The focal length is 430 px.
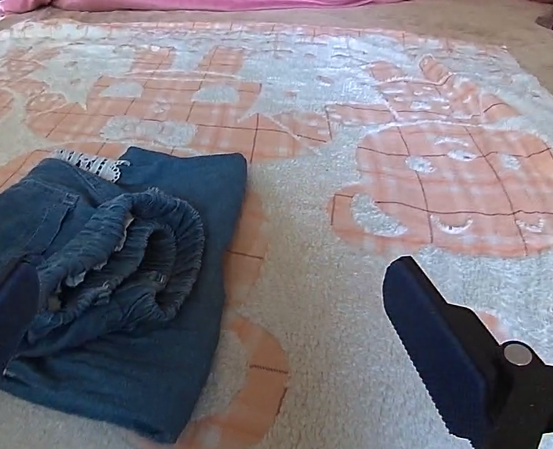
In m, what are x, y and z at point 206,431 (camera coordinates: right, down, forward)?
(-0.031, 0.108, 0.200)

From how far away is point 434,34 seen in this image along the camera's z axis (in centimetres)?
66.8

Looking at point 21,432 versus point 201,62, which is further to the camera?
point 201,62

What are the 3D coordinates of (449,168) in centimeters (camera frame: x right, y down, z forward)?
(15.7, -4.4, 36.1)

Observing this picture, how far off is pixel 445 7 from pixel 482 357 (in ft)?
3.141

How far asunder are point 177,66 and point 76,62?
181mm

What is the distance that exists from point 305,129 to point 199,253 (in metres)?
0.206

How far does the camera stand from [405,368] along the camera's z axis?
0.223 meters

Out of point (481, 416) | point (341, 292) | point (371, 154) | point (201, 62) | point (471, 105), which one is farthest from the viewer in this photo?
point (201, 62)

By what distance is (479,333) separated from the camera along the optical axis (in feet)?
0.264

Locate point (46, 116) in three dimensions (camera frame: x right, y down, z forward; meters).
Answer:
(-0.277, -0.124, 0.449)

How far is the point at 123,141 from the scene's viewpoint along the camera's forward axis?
40.5cm

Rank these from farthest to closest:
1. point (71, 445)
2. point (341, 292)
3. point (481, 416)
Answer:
point (341, 292) → point (71, 445) → point (481, 416)

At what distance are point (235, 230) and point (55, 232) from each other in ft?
0.421

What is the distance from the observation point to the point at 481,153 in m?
0.372

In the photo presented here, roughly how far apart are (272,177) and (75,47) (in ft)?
1.655

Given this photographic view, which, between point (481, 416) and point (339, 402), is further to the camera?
point (339, 402)

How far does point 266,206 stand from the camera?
0.333m

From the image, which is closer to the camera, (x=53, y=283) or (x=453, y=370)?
(x=453, y=370)

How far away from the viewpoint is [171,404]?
0.193 meters

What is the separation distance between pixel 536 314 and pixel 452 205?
11.9 centimetres

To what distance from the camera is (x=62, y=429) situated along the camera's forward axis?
0.631 feet

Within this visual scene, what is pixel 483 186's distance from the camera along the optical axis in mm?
338
